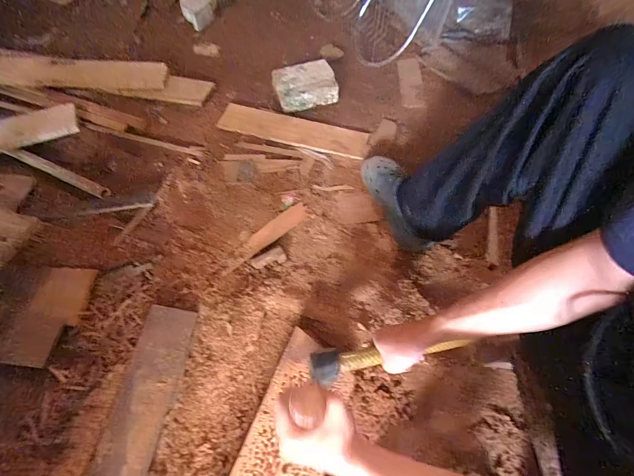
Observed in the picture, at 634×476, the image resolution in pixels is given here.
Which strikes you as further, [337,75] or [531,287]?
[337,75]

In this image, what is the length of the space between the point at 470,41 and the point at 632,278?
1263 mm

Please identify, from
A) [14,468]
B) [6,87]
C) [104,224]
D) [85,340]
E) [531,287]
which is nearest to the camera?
[531,287]

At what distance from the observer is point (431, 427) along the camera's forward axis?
0.54 metres

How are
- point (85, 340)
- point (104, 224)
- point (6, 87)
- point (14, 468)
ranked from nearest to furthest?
point (14, 468)
point (85, 340)
point (104, 224)
point (6, 87)

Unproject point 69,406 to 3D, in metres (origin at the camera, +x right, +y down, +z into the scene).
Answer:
(-0.406, 0.276, 0.501)

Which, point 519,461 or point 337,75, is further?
point 337,75

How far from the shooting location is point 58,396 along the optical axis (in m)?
0.51

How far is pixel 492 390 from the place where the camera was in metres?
0.58

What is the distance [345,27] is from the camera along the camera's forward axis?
1.11 meters

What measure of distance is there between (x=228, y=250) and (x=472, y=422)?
57.4 cm

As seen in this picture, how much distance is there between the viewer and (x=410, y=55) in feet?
3.55

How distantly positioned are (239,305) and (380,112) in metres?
0.70

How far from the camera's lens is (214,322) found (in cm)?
57.0

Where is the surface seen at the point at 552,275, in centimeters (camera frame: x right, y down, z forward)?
(26.2, 4.2, 34.1)

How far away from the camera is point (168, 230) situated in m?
0.70

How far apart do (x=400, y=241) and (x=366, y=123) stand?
1.385 ft

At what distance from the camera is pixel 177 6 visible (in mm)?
1120

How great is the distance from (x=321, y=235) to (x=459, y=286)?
12.93 inches

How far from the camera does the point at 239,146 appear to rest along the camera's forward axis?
0.82 meters

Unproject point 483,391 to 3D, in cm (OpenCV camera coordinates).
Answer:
(31.2, 28.7, 57.3)

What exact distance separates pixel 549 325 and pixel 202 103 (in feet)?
3.06

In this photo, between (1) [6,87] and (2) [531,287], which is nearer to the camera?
(2) [531,287]
